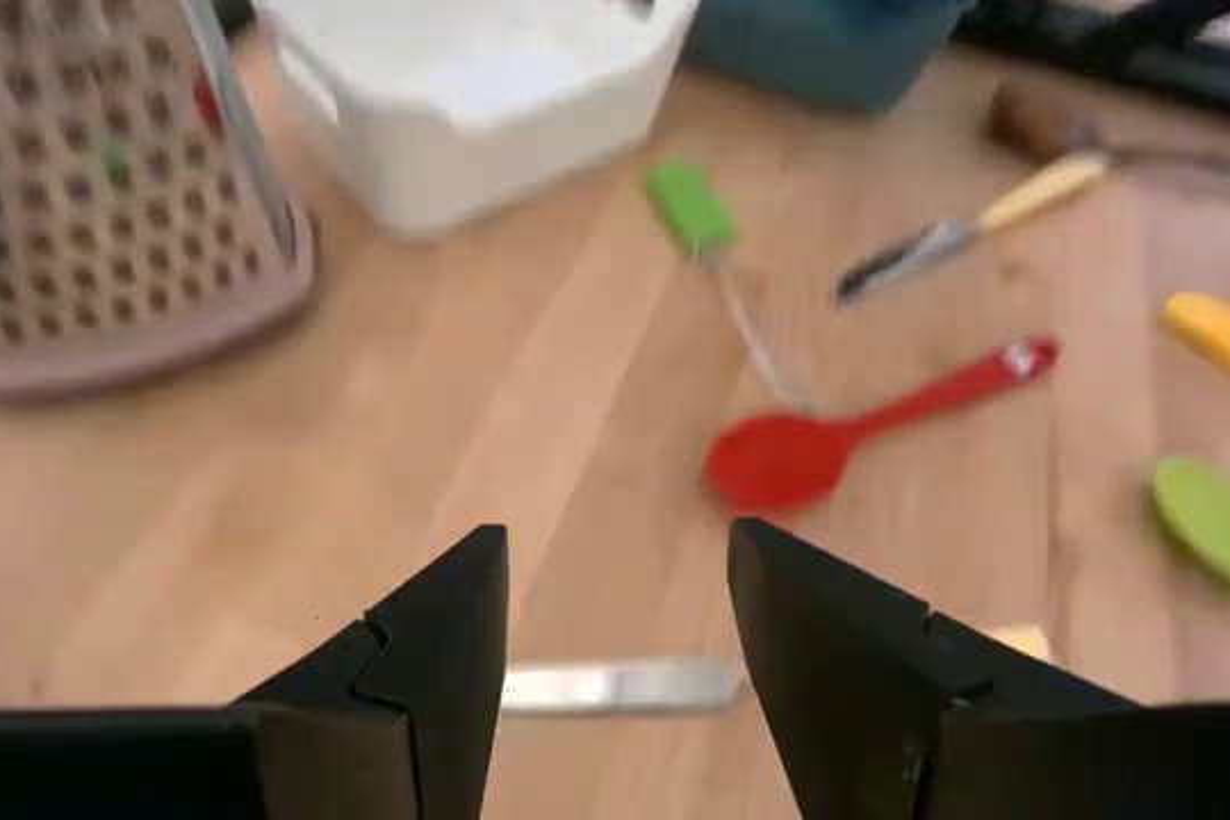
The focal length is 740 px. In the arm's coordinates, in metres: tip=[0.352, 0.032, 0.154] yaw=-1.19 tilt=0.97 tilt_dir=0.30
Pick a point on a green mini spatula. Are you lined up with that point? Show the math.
Green mini spatula: pixel (1212, 513)
Spot straight below the gripper: (518, 757)
Gap right in the image ≈ 0.285 m
Gap up in the image ≈ 0.095 m
Image right, in the arm's axes = (cos(yaw), sin(yaw)) = (cos(-1.19), sin(-1.19)) = (0.372, -0.928)
Image up, in the arm's axes = (-sin(yaw), cos(yaw)) = (0.928, 0.372)
Move = gap right * image right + gap up * image up = 0.285 * (0.372, -0.928) + 0.095 * (0.928, 0.372) = (0.194, -0.229) m
Goal = tip + move = (0.352, 0.032) + (0.194, -0.229) = (0.546, -0.197) m
Length of the move = sqrt(0.194^2 + (-0.229)^2) = 0.300 m
Lined up (within 0.02 m)? 0.300 >= 0.02, so no
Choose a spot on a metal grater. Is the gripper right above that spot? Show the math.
Metal grater: pixel (44, 160)
Spot straight below the gripper: (518, 757)
Gap right in the image ≈ -0.157 m
Gap up in the image ≈ 0.146 m
Image right, in the arm's axes = (cos(yaw), sin(yaw)) = (cos(-1.19), sin(-1.19)) = (0.372, -0.928)
Image up, in the arm's axes = (-sin(yaw), cos(yaw)) = (0.928, 0.372)
Move = gap right * image right + gap up * image up = -0.157 * (0.372, -0.928) + 0.146 * (0.928, 0.372) = (0.077, 0.200) m
Goal = tip + move = (0.352, 0.032) + (0.077, 0.200) = (0.429, 0.232) m
Length of the move = sqrt(0.077^2 + 0.200^2) = 0.214 m
Lined up (within 0.02 m)? 0.214 >= 0.02, so no
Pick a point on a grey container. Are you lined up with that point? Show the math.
Grey container: pixel (839, 53)
Spot straight below the gripper: (518, 757)
Gap right in the image ≈ 0.174 m
Gap up in the image ≈ 0.369 m
Image right, in the arm's axes = (cos(yaw), sin(yaw)) = (cos(-1.19), sin(-1.19)) = (0.372, -0.928)
Image up, in the arm's axes = (-sin(yaw), cos(yaw)) = (0.928, 0.372)
Move = gap right * image right + gap up * image up = 0.174 * (0.372, -0.928) + 0.369 * (0.928, 0.372) = (0.407, -0.024) m
Goal = tip + move = (0.352, 0.032) + (0.407, -0.024) = (0.759, 0.008) m
Length of the move = sqrt(0.407^2 + (-0.024)^2) = 0.408 m
Lined up (within 0.02 m)? 0.408 >= 0.02, so no
